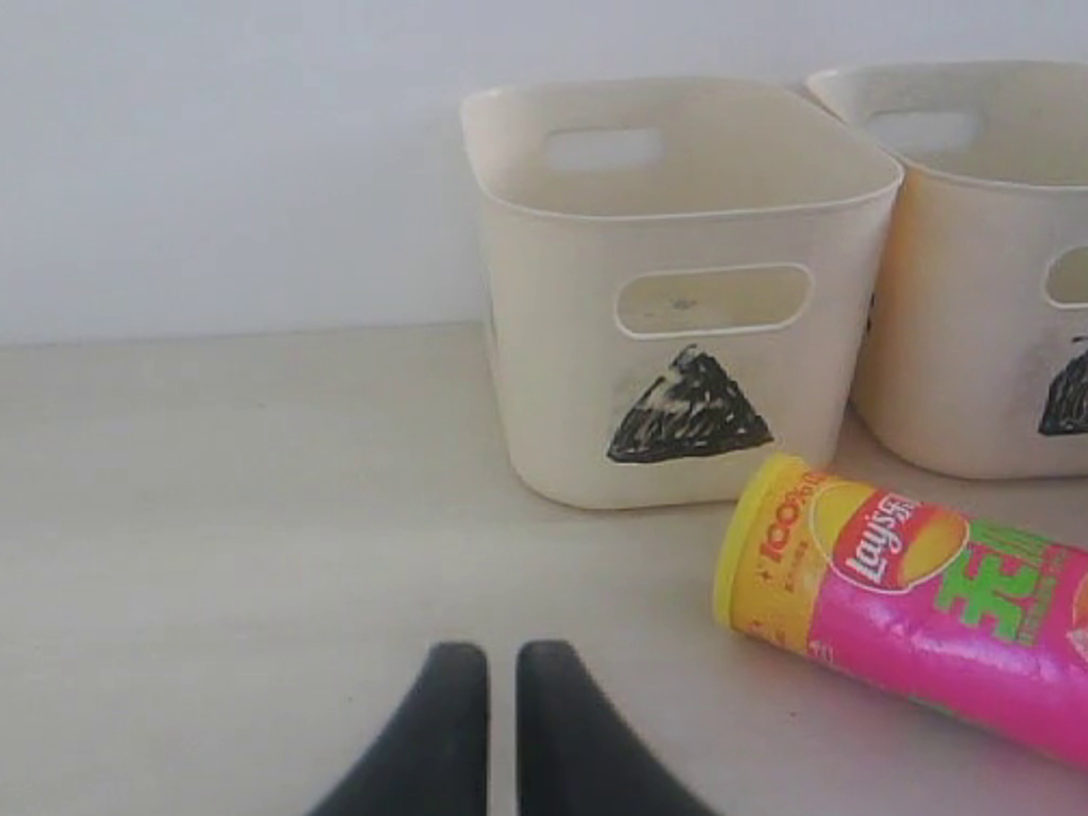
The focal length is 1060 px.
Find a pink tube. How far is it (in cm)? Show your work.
Location: (996, 639)
Edge pixels: (949, 710), (1019, 531)
Span in pixels = sqrt((1019 - 949)^2 + (710 - 531)^2) = 192 px
Real span ≈ 6.1 cm
Depth = focal length * real span / span in pixels = 1060 * 6.1 / 192 = 33.7 cm
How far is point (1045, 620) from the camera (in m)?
0.32
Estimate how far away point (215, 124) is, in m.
0.61
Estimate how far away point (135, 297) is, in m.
0.67
